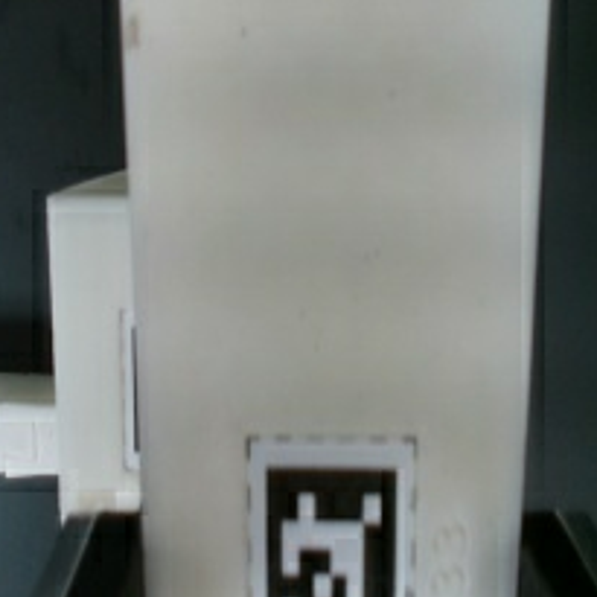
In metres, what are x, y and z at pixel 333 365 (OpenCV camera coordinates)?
(0.005, 0.006, 0.069)

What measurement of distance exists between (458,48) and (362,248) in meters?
0.021

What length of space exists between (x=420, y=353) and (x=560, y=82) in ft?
0.777

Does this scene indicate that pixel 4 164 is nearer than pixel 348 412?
No

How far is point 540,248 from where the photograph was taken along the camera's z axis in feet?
0.870

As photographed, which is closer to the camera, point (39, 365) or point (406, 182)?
point (406, 182)

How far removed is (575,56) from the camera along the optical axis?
10.08 inches

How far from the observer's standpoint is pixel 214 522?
0.071 metres

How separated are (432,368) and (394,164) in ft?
0.060

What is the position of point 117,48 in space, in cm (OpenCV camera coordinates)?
(-9.2, -7.2, 23.5)

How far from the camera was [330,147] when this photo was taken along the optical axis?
66 millimetres

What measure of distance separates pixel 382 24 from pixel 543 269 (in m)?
0.239

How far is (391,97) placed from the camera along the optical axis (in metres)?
0.066

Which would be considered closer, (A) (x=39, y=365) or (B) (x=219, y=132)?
(B) (x=219, y=132)

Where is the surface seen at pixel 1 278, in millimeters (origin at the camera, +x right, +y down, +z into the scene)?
(-157, -6, 242)

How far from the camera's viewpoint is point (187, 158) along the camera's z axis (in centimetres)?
6.6

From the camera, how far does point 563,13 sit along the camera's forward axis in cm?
25.3

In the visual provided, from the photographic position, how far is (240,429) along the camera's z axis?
2.76 inches

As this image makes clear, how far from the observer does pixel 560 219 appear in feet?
0.868

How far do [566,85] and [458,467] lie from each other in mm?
237
